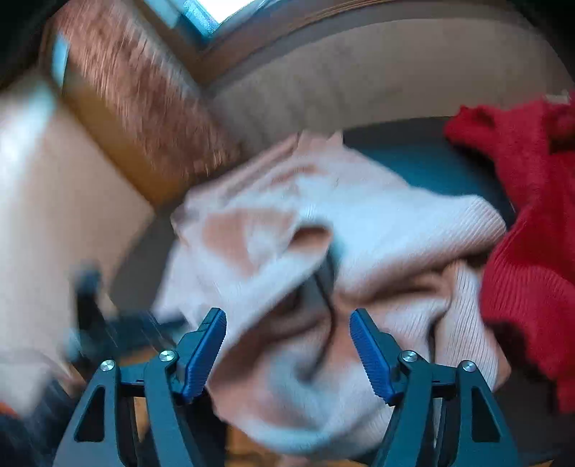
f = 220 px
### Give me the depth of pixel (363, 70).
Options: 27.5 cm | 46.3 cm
46.3 cm

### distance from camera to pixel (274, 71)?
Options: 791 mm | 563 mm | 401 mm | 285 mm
563 mm

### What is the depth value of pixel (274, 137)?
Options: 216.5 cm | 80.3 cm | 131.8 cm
80.3 cm

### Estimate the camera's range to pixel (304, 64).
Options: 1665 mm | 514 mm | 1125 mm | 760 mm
514 mm

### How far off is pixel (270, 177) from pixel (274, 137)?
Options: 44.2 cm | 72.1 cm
44.2 cm

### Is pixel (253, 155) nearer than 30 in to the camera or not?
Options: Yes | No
No

